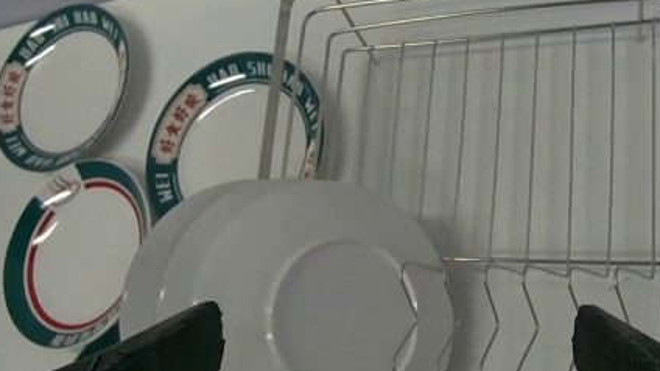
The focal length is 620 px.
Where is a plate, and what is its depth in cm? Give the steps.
Position in the image: (64, 77)
Edge pixels: (24, 167), (98, 7)
Apparent size = sqrt((98 - 24)^2 + (167 - 7)^2) = 176 px
Physical size ≈ 19.8 cm
Distance = focal length * physical size / apparent size = 620 * 19.8 / 176 = 69.8 cm
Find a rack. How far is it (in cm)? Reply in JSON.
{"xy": [514, 84], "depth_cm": 51.6}
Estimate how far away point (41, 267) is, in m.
0.655
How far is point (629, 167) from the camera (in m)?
0.470
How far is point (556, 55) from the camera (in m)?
0.508
